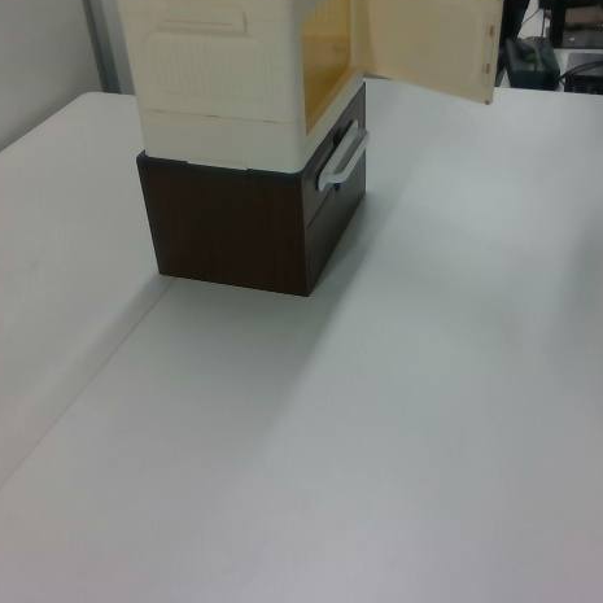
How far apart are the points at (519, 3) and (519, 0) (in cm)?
0.4
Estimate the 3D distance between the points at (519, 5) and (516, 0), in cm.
0.8
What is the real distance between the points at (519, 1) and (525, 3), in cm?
0.9
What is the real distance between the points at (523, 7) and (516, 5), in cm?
0.9
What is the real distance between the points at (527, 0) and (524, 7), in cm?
1.4
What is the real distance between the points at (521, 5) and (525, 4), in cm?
0.6
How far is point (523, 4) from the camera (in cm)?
109.1
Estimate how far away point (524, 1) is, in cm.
108.8
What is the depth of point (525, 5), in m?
1.091
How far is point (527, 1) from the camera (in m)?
1.086
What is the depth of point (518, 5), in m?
1.101
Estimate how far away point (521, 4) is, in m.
1.092
